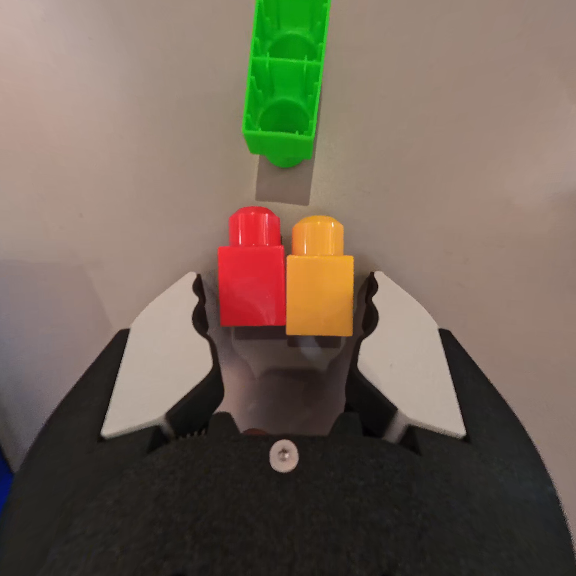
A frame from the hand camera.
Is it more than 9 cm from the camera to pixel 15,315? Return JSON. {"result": true}
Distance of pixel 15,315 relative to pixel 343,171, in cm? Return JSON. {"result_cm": 22.0}
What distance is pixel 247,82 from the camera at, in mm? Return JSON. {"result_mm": 103}
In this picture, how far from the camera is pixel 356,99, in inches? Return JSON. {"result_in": 5.5}
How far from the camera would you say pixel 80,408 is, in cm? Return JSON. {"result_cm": 6.1}
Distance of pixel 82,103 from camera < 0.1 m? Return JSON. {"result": false}
